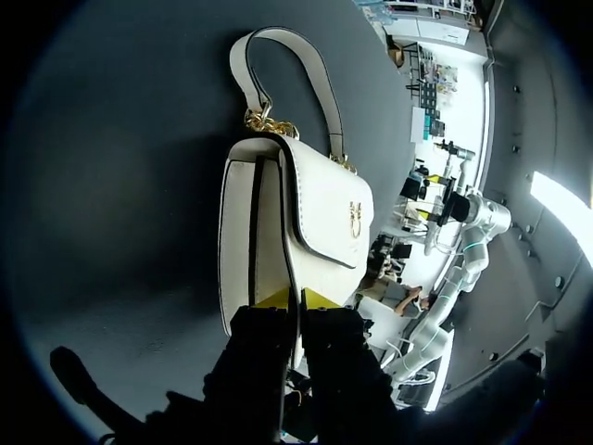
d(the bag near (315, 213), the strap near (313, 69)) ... 0.152m
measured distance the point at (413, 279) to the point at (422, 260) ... 0.741m
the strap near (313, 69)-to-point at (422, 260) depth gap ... 4.313m
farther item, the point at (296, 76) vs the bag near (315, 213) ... The point at (296, 76)
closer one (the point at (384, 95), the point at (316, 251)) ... The point at (316, 251)
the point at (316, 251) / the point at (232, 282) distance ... 0.064m
